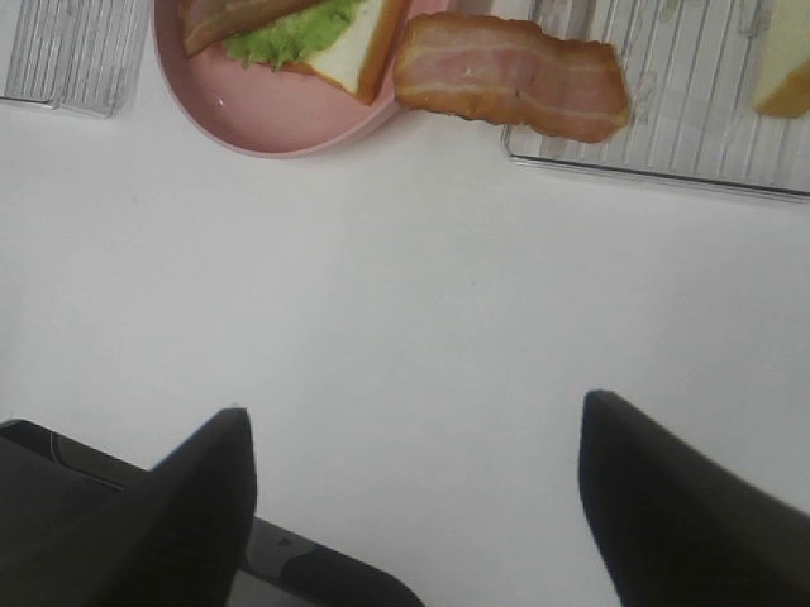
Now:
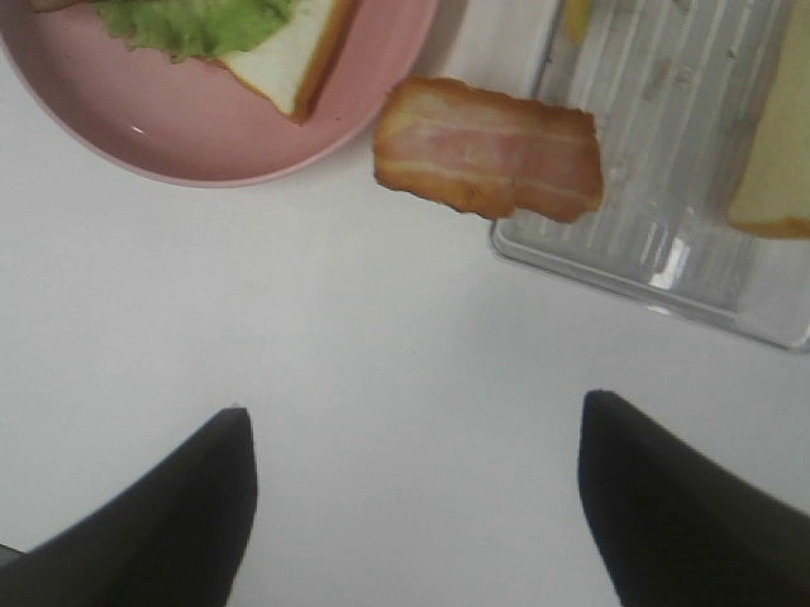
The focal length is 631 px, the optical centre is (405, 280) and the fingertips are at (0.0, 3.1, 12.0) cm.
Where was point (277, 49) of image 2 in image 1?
[344, 45]
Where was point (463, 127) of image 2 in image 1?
[463, 48]
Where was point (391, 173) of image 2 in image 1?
[409, 96]
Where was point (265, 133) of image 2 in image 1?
[342, 116]
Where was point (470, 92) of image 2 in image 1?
[464, 19]
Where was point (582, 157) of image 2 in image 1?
[605, 82]
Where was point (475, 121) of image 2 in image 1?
[472, 42]
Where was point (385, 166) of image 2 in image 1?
[404, 91]
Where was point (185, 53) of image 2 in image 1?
[280, 61]
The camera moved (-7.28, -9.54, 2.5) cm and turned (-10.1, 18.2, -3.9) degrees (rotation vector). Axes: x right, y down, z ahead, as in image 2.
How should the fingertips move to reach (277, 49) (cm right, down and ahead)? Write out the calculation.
In image 1: (344, 45)
Lens distortion: small
Without the rotation = (344, 45) rotated by (10.1, -18.2, 3.9) degrees = (135, -133)
Shift in y = -133 − 49 = -182 px
Pixels from centre = -133 − 280 = -413 px
Depth = (focal length × move down − pixels from centre × move ahead) ÷ shift = (631 × (-9.54) − (-413) × 2.5) ÷ (-182) = (-6019.74 − (-1032.5)) ÷ (-182) = -4987.24 ÷ (-182) = 27.4 cm
Right of the camera = (x − centre x) × depth ÷ focal length = (277 − 405) × 27.4 ÷ 631 = -5.6 cm
Down from the camera = (y − centre y) × depth ÷ focal length = (49 − 280) × 27.4 ÷ 631 = -10.0 cm
From the fingertips = (right, down, depth) − fingertips = (-5.6, -10.0, 27.4) − (0.0, 3.1, 12.0) = (-5.6, -13.1, 15.4) cm
Between the fingers? no
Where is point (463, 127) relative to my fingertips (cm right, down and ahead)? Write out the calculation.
In image 1: (463, 48)
Lens distortion: small
Without the rotation = (463, 48) rotated by (10.1, -18.2, 3.9) degrees = (277, -97)
Shift in y = -97 − 127 = -224 px
Pixels from centre = -97 − 280 = -377 px
Depth = (focal length × move down − pixels from centre × move ahead) ÷ shift = (631 × (-9.54) − (-377) × 2.5) ÷ (-224) = (-6019.74 − (-942.5)) ÷ (-224) = -5077.24 ÷ (-224) = 22.7 cm
Right of the camera = (x − centre x) × depth ÷ focal length = (463 − 405) × 22.7 ÷ 631 = 2.1 cm
Down from the camera = (y − centre y) × depth ÷ focal length = (127 − 280) × 22.7 ÷ 631 = -5.5 cm
From the fingertips = (right, down, depth) − fingertips = (2.1, -5.5, 22.7) − (0.0, 3.1, 12.0) = (2.1, -8.6, 10.7) cm
Between the fingers? no
